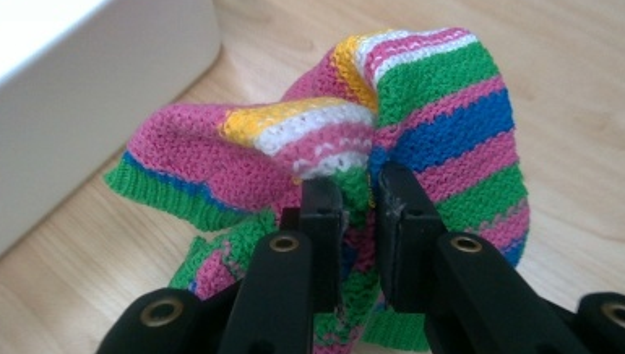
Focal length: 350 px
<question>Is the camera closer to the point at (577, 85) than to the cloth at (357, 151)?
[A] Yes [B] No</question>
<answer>[B]</answer>
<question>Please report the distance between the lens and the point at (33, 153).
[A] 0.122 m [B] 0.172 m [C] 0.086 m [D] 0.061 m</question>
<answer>[B]</answer>
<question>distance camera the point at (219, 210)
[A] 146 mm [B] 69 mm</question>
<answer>[A]</answer>
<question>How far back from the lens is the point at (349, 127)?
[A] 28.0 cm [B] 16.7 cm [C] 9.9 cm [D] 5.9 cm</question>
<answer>[C]</answer>
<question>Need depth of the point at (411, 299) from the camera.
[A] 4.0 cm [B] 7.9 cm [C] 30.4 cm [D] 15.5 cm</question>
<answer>[B]</answer>
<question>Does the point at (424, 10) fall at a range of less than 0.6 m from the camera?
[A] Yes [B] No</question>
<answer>[A]</answer>
